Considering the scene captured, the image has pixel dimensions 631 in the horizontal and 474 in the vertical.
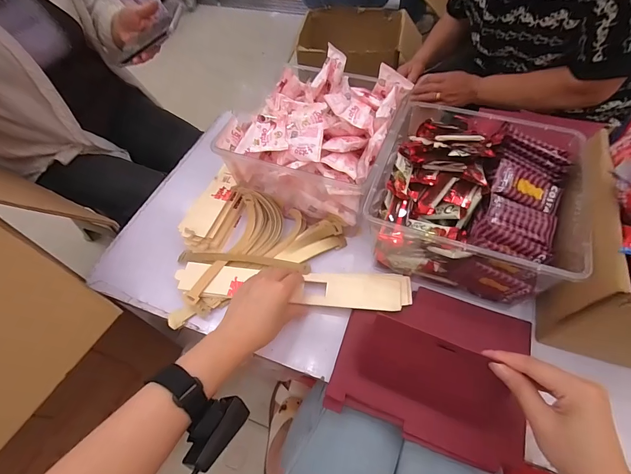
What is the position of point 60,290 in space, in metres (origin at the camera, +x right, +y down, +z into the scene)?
(-0.420, 0.088, 0.545)

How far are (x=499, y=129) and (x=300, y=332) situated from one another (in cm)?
42.3

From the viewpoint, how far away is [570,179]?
451mm

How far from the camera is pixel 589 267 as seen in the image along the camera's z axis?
1.153ft

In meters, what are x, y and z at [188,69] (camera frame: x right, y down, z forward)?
(-0.540, -0.711, 1.409)

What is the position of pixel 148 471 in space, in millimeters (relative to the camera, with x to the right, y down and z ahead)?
(-147, 206, 291)

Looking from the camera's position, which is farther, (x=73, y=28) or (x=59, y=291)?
(x=73, y=28)

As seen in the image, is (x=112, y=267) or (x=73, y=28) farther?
(x=73, y=28)

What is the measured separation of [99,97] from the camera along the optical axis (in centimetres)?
77.0

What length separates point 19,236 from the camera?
18.28 inches

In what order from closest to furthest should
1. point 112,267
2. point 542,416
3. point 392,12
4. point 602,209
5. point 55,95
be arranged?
point 542,416, point 602,209, point 112,267, point 55,95, point 392,12

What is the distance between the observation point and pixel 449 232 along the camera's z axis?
44.2cm

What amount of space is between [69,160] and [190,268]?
1.522ft

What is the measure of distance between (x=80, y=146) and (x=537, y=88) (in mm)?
1017

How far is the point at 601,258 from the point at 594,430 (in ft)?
0.570

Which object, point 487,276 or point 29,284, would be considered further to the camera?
point 29,284

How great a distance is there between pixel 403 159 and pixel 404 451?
40.4 cm

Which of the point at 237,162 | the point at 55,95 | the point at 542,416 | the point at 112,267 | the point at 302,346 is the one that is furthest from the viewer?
the point at 55,95

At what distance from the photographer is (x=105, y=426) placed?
29.7 cm

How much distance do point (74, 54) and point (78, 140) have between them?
0.573 ft

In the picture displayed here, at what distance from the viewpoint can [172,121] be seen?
947 mm

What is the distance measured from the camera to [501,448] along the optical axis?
37.1 centimetres

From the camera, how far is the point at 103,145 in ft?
2.566
